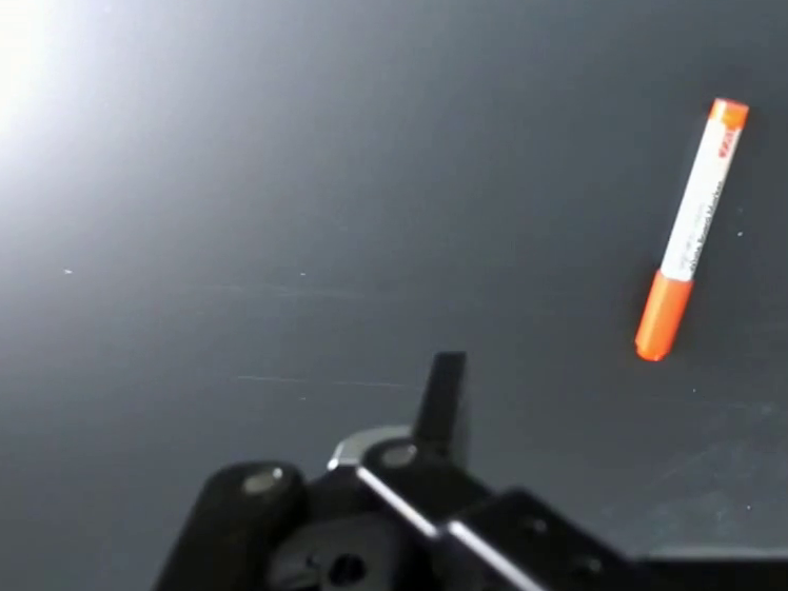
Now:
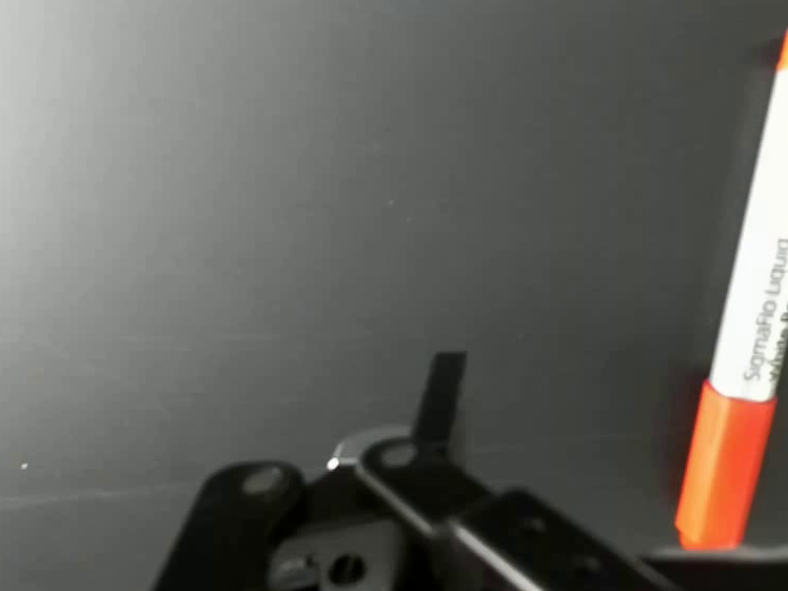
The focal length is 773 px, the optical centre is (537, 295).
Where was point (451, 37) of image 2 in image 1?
[549, 77]
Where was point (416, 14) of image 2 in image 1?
[533, 64]
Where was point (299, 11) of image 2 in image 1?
[475, 56]
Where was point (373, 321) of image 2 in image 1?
[491, 216]
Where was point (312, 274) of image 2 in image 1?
[463, 188]
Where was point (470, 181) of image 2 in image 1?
[550, 149]
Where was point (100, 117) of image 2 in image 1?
[368, 98]
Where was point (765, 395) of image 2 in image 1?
[689, 275]
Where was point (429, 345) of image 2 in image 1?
[518, 231]
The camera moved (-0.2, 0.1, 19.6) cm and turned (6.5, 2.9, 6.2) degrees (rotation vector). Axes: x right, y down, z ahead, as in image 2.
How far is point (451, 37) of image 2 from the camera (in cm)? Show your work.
Same point in image 1: (549, 77)
Lens distortion: small
Without the rotation = (549, 77) rotated by (-6.5, -2.9, -6.2) degrees = (492, 171)
Disparity in y = 171 - 37 = 134 px
Pixels from centre = 171 - 295 = -124 px
Depth = (focal length * move down - pixels from centre * move ahead) / disparity = (773 * 0.1 - (-124) * 19.6) / 134 = (77.3 - (-2430.4)) / 134 = 2507.7 / 134 = 18.7 cm
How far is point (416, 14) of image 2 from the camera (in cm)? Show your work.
Same point in image 1: (533, 64)
Lens distortion: small
Without the rotation = (533, 64) rotated by (-6.5, -2.9, -6.2) degrees = (475, 160)
Disparity in y = 160 - 14 = 146 px
Pixels from centre = 160 - 295 = -135 px
Depth = (focal length * move down - pixels from centre * move ahead) / disparity = (773 * 0.1 - (-135) * 19.6) / 146 = (77.3 - (-2646)) / 146 = 2723.3 / 146 = 18.7 cm
